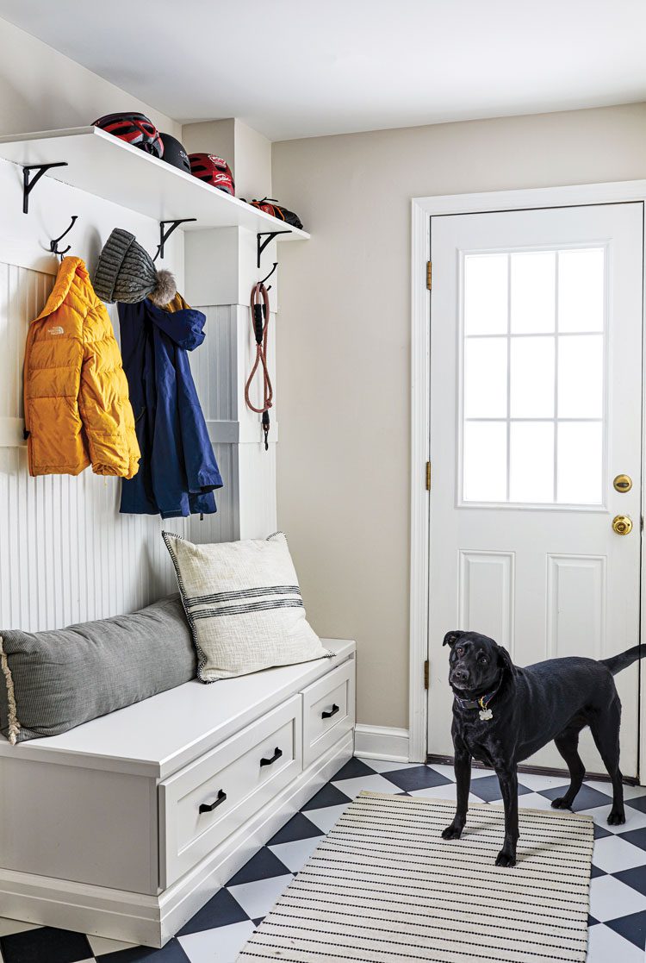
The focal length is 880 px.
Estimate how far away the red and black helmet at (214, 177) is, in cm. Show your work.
Edge pixels: (188, 157), (234, 181)
Physical span ≈ 17.7 cm
Span in pixels = √((234 - 188)² + (181 - 157)²) = 52 px
Depth = focal length · physical span / span in pixels = 880 · 17.7 / 52 = 299.5 cm
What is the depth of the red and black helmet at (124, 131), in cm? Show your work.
Edge pixels: (93, 121), (163, 156)
Physical span ≈ 21.9 cm
Span in pixels = √((163 - 93)² + (156 - 121)²) = 78 px
Depth = focal length · physical span / span in pixels = 880 · 21.9 / 78 = 247.1 cm
